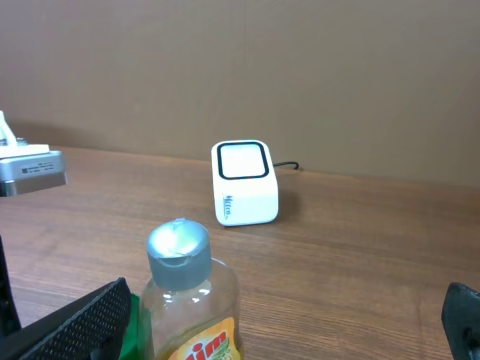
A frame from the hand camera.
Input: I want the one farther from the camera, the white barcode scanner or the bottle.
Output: the white barcode scanner
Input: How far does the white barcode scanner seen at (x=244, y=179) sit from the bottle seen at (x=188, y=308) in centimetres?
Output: 30.3 centimeters
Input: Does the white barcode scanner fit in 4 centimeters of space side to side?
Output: no
